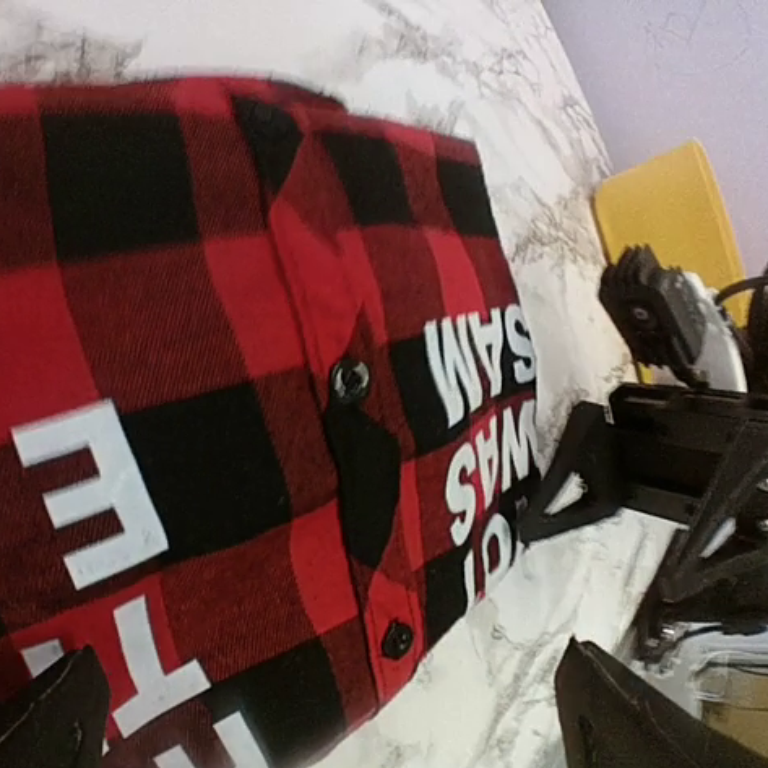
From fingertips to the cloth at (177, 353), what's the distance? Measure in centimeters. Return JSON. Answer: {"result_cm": 8.2}
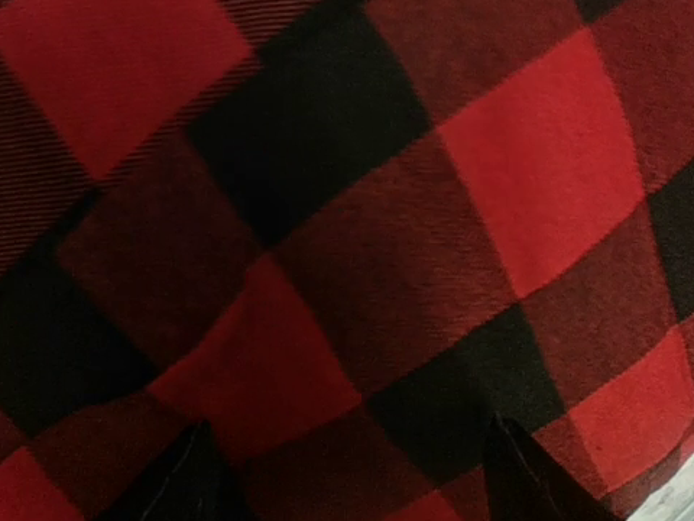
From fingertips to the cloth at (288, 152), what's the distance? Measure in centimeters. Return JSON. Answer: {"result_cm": 6.2}
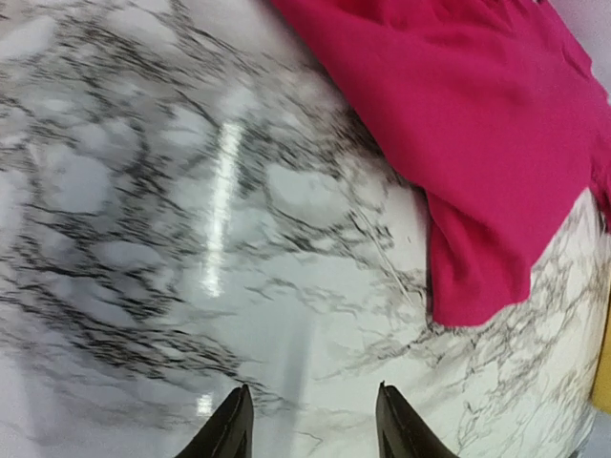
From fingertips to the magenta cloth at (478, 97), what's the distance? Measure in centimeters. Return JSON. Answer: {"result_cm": 18.8}
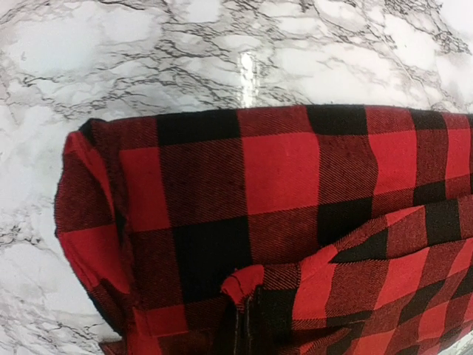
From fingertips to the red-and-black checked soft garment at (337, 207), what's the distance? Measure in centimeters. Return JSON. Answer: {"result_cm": 7.7}
